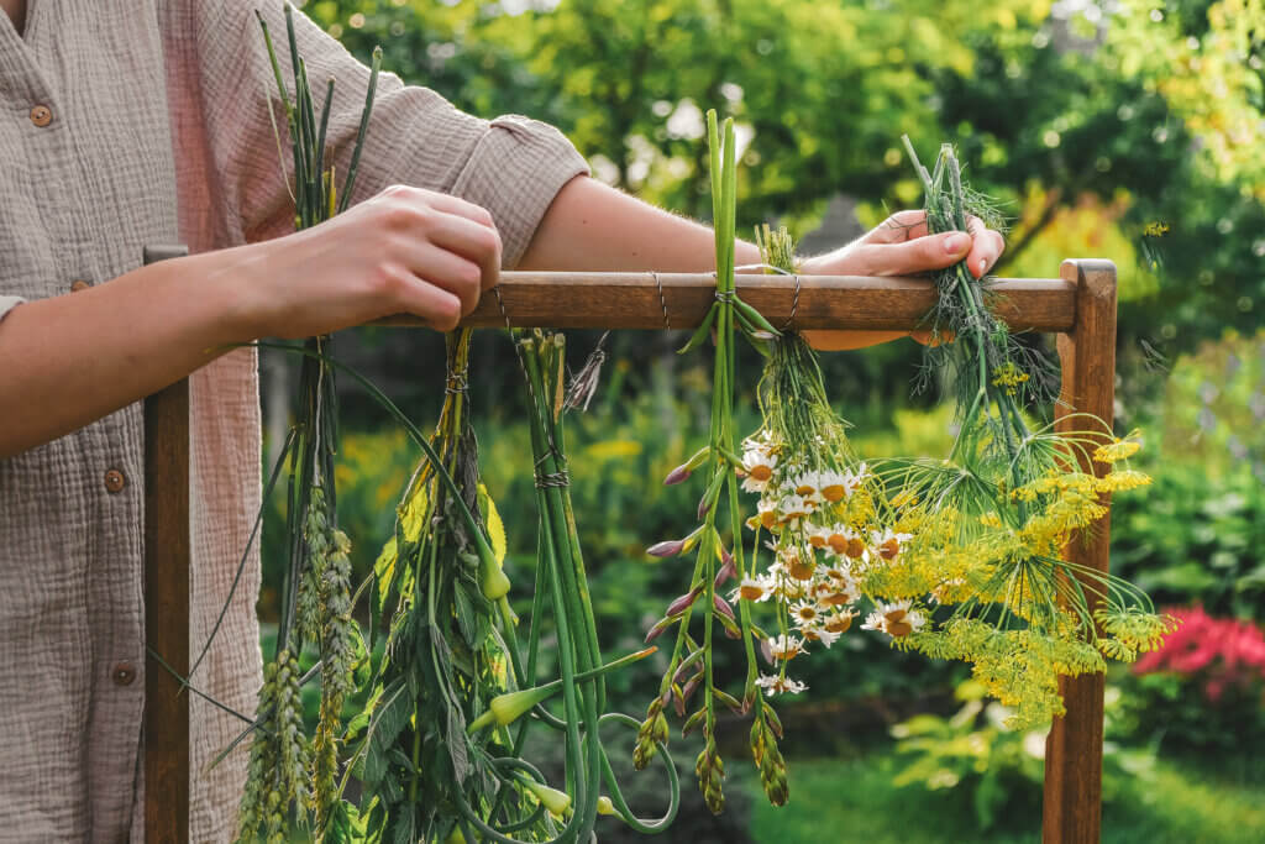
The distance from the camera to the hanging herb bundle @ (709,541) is 43.9 inches.
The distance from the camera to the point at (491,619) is 44.2 inches.
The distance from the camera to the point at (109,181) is 46.8 inches.
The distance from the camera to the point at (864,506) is 44.5 inches.
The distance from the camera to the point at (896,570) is 43.4 inches.
